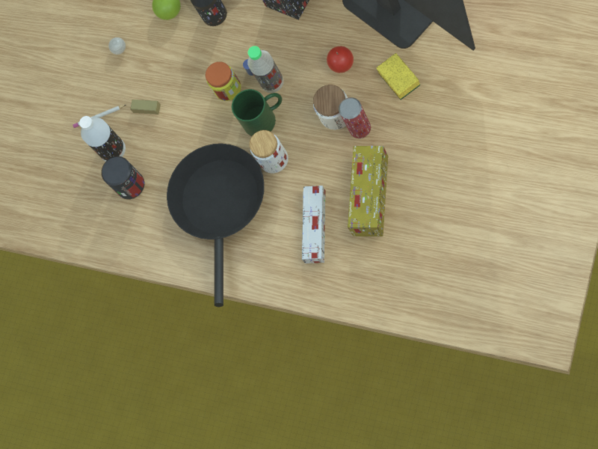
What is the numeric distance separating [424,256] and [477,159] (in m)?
0.260

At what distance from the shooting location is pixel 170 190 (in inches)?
135.58

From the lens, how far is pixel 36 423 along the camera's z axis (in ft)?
13.861

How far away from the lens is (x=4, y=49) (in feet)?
12.189

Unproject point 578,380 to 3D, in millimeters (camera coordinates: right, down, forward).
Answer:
(758, 422, 3913)

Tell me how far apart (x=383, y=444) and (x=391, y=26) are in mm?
1191

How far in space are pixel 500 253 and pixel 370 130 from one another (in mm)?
433

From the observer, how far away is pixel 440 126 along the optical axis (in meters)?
3.383

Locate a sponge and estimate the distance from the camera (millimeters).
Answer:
(398, 76), 3408 millimeters

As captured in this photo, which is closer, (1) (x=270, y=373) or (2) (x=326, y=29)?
(2) (x=326, y=29)

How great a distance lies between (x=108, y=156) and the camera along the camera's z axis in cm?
350.8

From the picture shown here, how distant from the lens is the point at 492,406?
12.936 feet

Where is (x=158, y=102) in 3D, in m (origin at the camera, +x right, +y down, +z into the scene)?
(-0.346, -0.300, 3.545)

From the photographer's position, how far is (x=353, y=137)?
11.217 feet

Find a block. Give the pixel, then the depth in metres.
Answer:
(145, 106), 3.543 metres

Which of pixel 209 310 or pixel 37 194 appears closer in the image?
pixel 37 194

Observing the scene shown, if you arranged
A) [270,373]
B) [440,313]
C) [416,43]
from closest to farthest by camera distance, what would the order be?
[440,313], [416,43], [270,373]

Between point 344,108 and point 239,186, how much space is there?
33.4 cm

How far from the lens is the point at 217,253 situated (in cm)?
335.4
